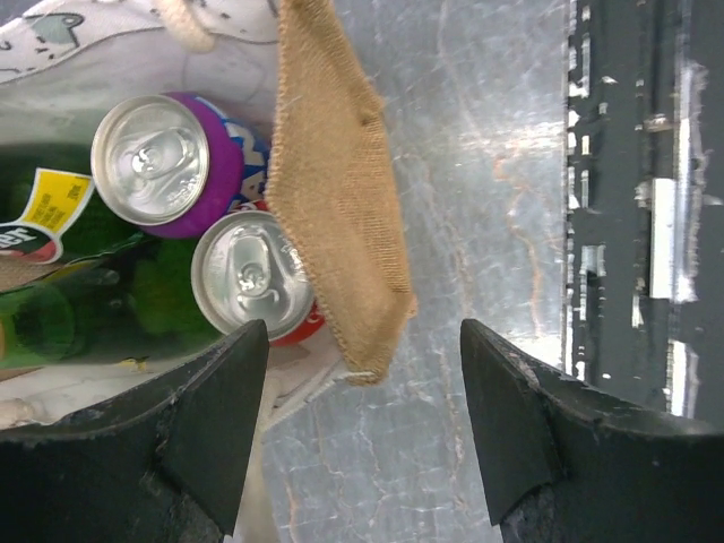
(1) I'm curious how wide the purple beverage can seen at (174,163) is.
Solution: 65mm.
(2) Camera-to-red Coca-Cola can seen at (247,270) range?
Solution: 178mm.
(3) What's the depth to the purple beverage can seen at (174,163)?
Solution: 181mm.
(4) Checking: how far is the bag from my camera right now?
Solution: 167mm.
